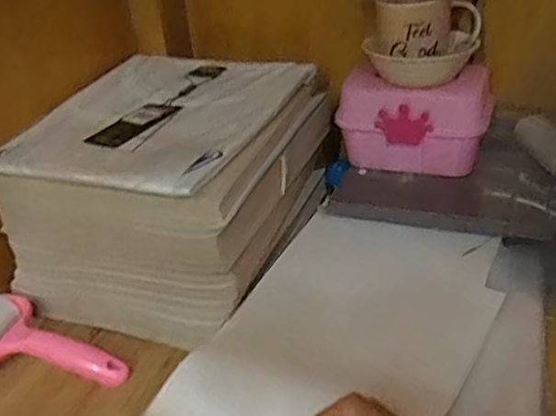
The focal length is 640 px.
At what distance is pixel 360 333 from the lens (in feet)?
1.951

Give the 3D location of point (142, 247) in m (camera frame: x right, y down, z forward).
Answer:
(-0.131, 0.038, 0.619)

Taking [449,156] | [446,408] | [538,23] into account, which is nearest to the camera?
[446,408]

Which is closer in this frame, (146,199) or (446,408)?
(446,408)

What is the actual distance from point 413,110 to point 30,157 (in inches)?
16.40

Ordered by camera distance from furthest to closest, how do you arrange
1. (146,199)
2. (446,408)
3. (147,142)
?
(147,142) → (146,199) → (446,408)

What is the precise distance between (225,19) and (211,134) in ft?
1.130

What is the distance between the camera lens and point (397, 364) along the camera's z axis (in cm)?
55.8

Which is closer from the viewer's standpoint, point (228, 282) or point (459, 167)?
point (228, 282)

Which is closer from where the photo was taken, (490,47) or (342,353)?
(342,353)

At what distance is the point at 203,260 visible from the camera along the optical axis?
1.982 ft

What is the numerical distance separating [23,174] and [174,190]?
0.166m

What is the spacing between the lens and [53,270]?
2.216 ft

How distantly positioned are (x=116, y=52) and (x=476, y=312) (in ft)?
1.829

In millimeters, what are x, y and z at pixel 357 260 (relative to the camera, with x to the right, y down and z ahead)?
(86, 57, 695)

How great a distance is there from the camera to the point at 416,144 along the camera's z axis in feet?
2.464

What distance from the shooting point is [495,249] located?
675 millimetres

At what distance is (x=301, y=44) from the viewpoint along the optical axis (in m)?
0.954

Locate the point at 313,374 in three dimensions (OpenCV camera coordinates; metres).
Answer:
(0.030, 0.142, 0.546)

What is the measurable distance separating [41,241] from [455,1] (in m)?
0.519

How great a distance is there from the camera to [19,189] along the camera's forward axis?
2.076 ft

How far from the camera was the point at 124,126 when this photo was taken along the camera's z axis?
0.700 m

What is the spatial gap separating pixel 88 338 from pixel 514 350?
427mm
